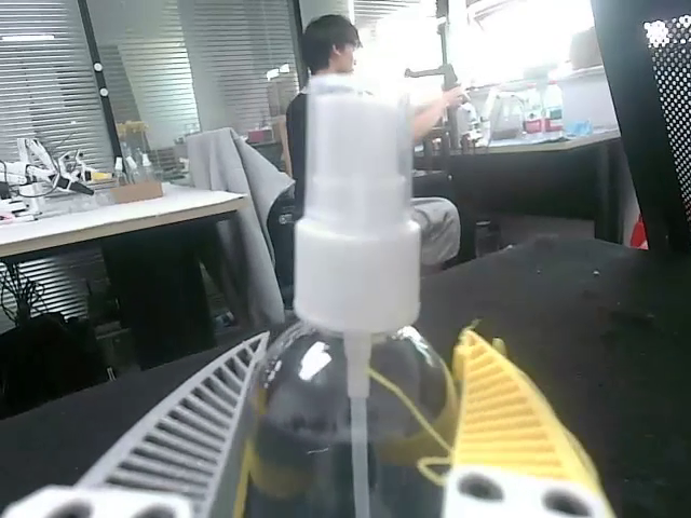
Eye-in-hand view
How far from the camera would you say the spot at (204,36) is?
2.71 meters
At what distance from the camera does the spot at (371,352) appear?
0.10 meters
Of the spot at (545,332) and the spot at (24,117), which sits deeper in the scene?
the spot at (24,117)
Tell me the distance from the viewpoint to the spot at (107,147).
2.46 meters
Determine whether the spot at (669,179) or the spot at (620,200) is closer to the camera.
the spot at (669,179)
